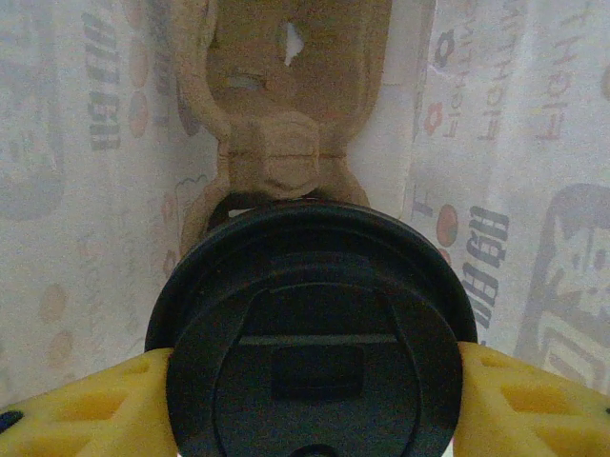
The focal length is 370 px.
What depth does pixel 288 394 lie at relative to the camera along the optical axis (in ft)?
0.249

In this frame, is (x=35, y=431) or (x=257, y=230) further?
(x=257, y=230)

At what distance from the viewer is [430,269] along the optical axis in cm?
8.4

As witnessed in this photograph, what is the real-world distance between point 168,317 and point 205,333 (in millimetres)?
18

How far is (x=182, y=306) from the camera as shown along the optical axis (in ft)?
0.278

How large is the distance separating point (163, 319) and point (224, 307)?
23 mm

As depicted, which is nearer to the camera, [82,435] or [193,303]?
[82,435]

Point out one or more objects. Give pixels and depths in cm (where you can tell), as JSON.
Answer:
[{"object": "brown pulp cup carrier", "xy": [286, 114]}, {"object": "white paper bag", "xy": [86, 190]}, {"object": "takeout coffee", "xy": [315, 352], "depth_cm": 7.4}]

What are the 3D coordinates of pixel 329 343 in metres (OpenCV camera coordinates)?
(0.005, 0.023, 0.074)

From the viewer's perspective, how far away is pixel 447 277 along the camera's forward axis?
3.33 inches

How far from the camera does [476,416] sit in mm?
60

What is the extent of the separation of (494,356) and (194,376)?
0.065 m

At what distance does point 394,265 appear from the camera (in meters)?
0.079

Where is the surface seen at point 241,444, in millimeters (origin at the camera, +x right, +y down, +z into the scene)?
(-14, 45, 77)

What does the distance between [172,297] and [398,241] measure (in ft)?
0.172

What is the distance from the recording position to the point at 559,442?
0.058m

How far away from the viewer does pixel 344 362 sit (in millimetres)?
75
